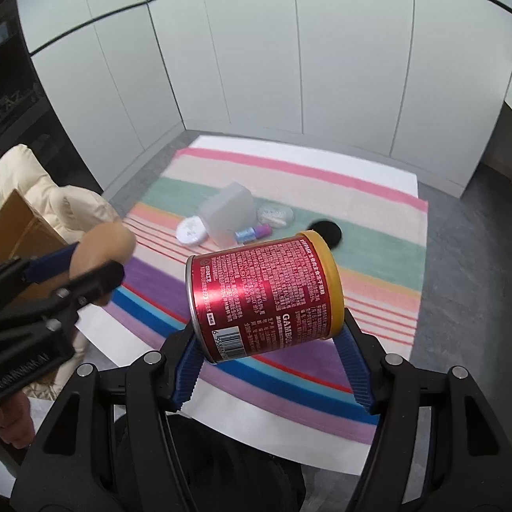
Does the red can at (268, 295) measure less than 3.3 inches in width? True or false?

true

Left or right: which way does the white round lid at (191, 232) travel to reach the black disc at (327, 230) in this shot?

right

would the red can at (268, 295) travel farther from the camera or closer to it on its way to the white round lid at (191, 232)?

farther

